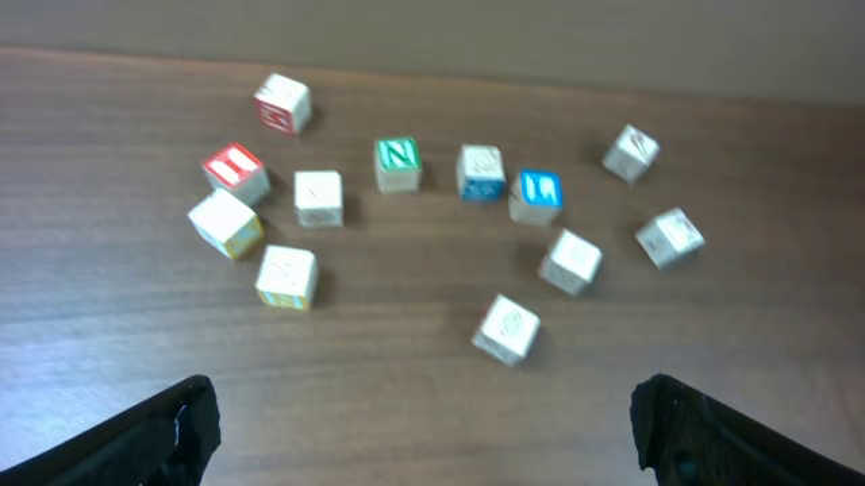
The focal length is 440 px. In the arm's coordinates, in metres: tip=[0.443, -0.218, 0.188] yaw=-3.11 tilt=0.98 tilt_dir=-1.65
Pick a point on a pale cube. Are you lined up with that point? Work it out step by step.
Pale cube: pixel (507, 331)
Spot straight below the gripper: (380, 458)
Offset right in the image ≈ 0.075 m
Offset up in the image ≈ 0.073 m
Image right, in the arm's axes = (cos(yaw), sin(yaw)) = (cos(-3.11), sin(-3.11)) = (-1.000, -0.032)
Image up, in the arm's axes = (-sin(yaw), cos(yaw)) = (0.032, -1.000)
Move = offset right · image right + offset up · image up = 0.075 · (-1.000, -0.032) + 0.073 · (0.032, -1.000) = (-0.073, -0.075) m
Target = tip + move = (0.443, -0.218) + (-0.073, -0.075) = (0.370, -0.293) m
Length of the move = √((-0.073)² + (-0.075)²) = 0.105 m
Lined up (within 0.02 m)? 0.105 ≥ 0.02, so no
